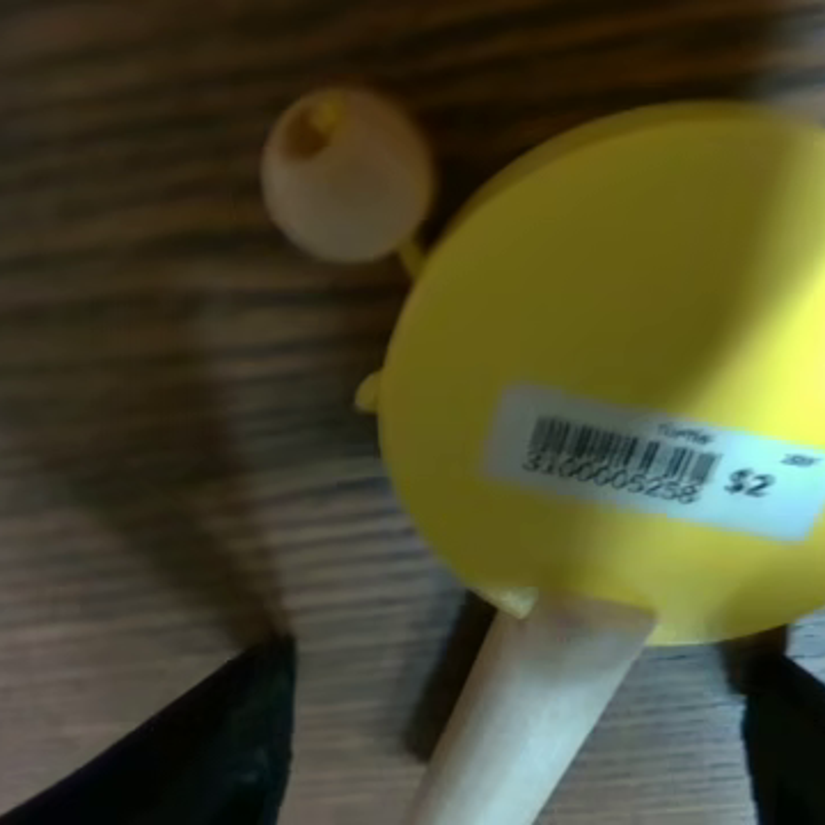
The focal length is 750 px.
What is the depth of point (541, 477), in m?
0.063
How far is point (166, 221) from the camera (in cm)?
6.2
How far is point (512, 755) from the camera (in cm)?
8.0
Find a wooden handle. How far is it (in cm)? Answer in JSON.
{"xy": [558, 654], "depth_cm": 7.2}
